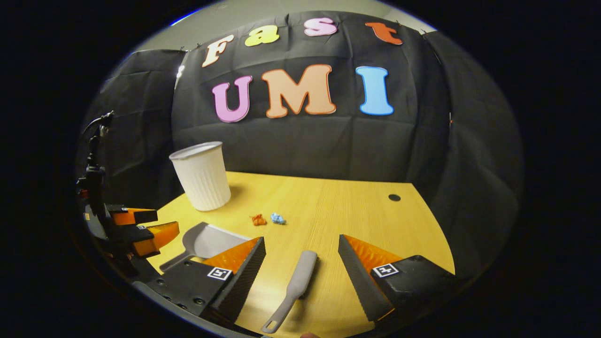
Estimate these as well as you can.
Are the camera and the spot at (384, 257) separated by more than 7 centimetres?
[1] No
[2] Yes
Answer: [2] Yes
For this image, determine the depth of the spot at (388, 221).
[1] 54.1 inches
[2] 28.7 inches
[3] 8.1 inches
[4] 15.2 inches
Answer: [4] 15.2 inches
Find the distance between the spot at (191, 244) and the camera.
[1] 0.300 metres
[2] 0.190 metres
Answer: [1] 0.300 metres
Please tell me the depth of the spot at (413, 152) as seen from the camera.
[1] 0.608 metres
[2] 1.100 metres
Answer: [1] 0.608 metres
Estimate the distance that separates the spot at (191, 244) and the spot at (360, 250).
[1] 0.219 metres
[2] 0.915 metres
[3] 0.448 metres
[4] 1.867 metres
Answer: [3] 0.448 metres
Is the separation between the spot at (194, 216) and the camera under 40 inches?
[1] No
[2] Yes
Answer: [2] Yes
